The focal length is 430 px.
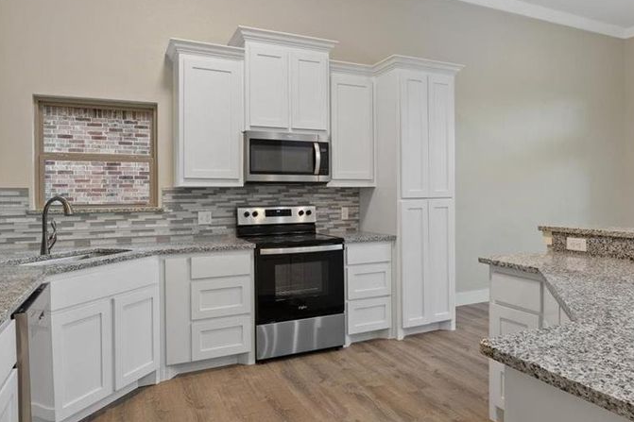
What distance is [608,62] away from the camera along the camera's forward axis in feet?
18.9

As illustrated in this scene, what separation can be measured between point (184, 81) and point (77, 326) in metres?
1.74

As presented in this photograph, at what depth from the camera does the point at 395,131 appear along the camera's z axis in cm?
359

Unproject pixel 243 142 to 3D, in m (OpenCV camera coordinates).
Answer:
(-0.56, -0.53, 3.25)

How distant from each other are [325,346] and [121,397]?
1.42 m

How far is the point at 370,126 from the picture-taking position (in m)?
3.80

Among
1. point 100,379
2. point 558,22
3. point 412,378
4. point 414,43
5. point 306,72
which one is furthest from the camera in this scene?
point 558,22

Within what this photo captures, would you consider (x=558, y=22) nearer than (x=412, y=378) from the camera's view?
No

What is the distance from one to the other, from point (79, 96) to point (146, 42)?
0.65 meters

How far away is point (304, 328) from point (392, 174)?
1.44 metres

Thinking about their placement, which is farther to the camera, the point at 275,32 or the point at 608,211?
the point at 608,211

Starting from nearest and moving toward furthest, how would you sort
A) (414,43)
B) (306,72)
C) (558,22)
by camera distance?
(306,72) < (414,43) < (558,22)

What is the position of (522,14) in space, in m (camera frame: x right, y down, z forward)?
(2.43, -2.34, 5.03)

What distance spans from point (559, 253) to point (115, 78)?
323 cm

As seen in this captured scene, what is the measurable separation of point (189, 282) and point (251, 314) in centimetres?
50

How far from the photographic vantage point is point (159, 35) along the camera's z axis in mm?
3283

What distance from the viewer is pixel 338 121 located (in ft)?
12.0

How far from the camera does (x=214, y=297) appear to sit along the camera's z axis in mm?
2944

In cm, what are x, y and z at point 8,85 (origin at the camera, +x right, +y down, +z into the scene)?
(-209, -85, 287)

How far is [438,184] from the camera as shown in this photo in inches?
148

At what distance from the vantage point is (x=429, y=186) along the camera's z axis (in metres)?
3.72

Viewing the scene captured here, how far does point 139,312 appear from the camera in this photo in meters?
2.63

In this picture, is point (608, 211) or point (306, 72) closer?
point (306, 72)
